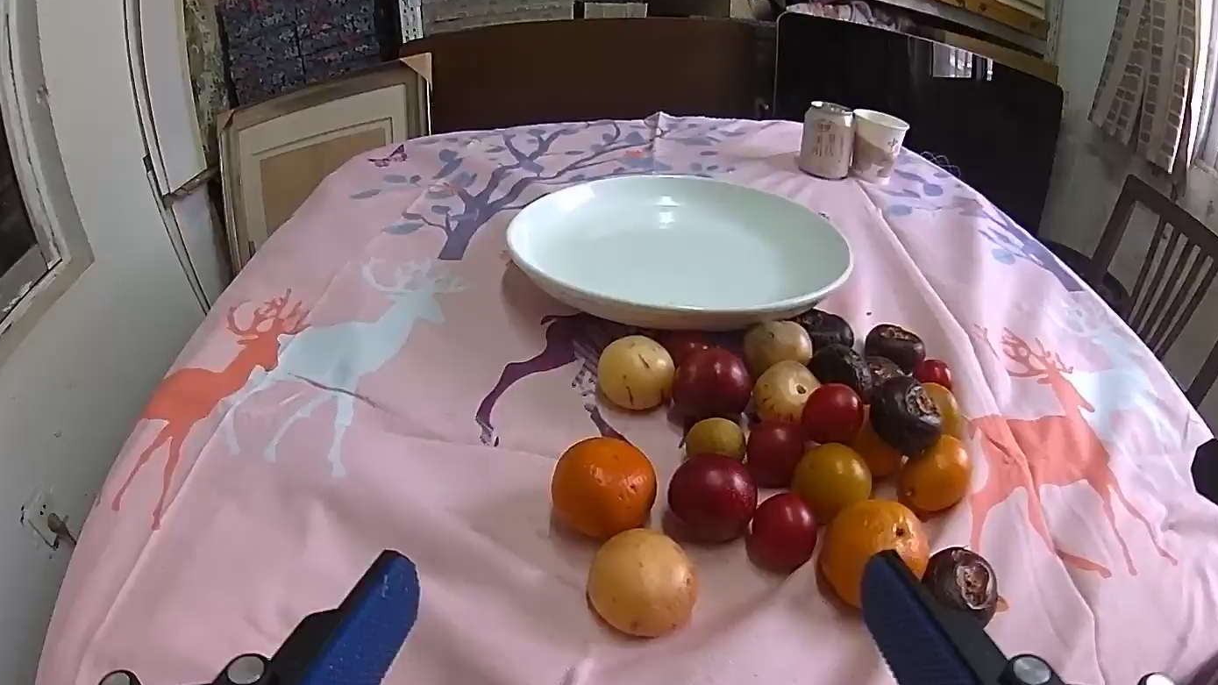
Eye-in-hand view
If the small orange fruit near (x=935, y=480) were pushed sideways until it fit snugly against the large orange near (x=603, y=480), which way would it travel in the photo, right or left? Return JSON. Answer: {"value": "left"}
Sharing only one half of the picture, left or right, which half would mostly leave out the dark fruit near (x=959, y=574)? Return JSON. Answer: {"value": "left"}
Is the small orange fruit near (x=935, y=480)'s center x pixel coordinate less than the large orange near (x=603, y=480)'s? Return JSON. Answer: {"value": "no"}
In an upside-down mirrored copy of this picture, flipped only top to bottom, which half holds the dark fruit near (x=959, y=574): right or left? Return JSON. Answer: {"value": "right"}
